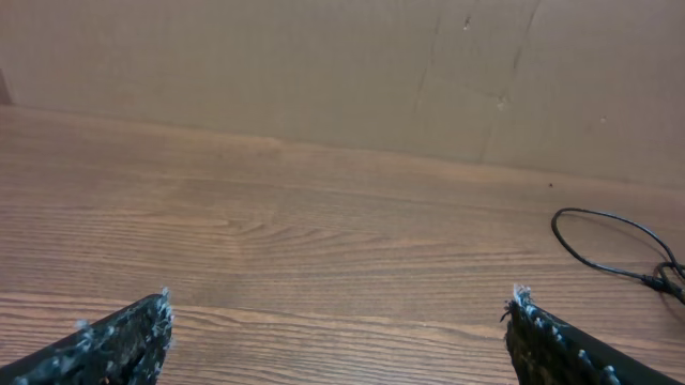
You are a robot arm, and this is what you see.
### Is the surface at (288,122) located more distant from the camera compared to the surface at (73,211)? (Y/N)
Y.

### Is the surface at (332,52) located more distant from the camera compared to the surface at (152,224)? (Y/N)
Y.

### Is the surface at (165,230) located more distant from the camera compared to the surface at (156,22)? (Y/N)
N.

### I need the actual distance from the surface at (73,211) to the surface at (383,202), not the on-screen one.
Approximately 36.1 cm.

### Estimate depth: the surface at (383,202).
Approximately 47.5 cm.

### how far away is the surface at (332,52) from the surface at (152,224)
Approximately 36.2 cm.

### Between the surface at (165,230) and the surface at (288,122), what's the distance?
Approximately 29.9 cm.

